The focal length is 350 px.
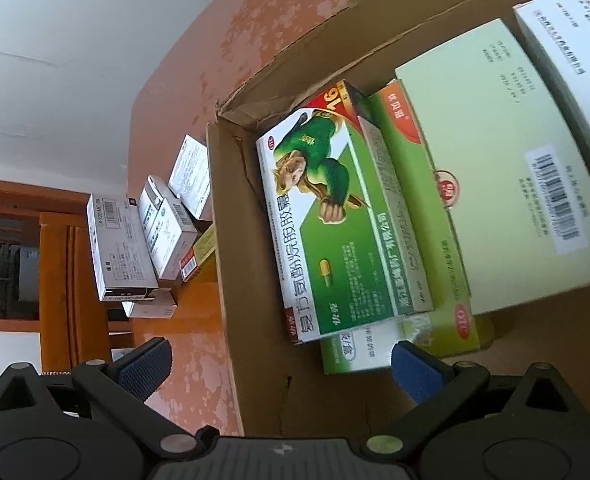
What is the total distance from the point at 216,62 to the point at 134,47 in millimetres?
921

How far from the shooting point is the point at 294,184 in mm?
184

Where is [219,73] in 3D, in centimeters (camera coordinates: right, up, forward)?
(-9.5, 21.5, 40.5)

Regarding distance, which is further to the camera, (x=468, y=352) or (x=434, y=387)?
(x=468, y=352)

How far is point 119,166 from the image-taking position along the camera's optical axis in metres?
1.770

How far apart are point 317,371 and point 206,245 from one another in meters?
0.160

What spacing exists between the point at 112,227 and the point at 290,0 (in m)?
0.332

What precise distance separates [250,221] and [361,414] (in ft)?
0.454

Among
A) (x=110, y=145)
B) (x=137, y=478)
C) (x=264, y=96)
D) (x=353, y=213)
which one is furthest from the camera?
(x=110, y=145)

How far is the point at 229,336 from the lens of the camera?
15.6 centimetres

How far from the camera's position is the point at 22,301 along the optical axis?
208.3 cm

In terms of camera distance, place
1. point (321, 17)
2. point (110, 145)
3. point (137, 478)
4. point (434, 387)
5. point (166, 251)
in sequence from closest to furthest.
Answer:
point (137, 478) < point (434, 387) < point (321, 17) < point (166, 251) < point (110, 145)

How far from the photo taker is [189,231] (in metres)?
0.338

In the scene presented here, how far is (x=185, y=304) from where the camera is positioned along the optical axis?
38.4 centimetres

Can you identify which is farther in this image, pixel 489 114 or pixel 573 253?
pixel 489 114

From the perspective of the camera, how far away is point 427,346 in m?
0.148

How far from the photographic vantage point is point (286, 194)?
18.7 cm

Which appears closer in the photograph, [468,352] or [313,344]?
[468,352]

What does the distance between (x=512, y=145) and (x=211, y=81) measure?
38.9 centimetres

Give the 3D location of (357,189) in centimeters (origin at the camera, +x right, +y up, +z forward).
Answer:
(2.9, 2.3, 15.8)

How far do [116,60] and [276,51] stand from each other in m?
1.106

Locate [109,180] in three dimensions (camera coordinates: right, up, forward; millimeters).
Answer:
(-1109, 372, 1869)

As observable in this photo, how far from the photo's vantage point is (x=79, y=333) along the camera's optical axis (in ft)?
1.880
